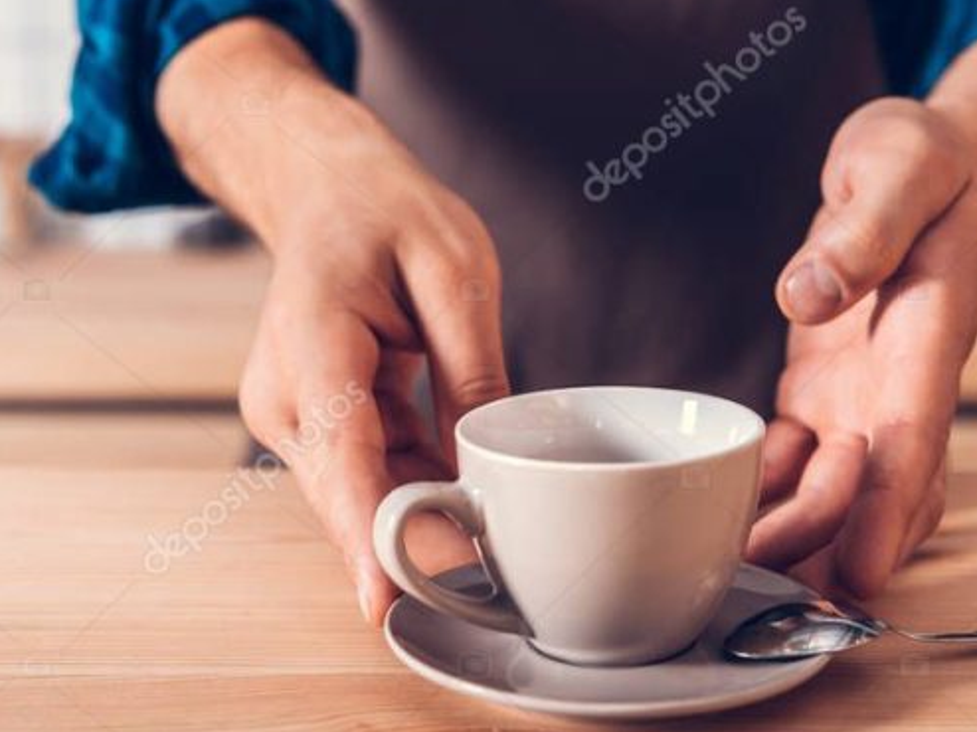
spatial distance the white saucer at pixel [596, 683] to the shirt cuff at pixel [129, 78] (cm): 41.3
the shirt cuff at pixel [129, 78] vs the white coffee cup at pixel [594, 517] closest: white coffee cup
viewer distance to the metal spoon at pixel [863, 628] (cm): 69.0
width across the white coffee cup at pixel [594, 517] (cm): 8.1
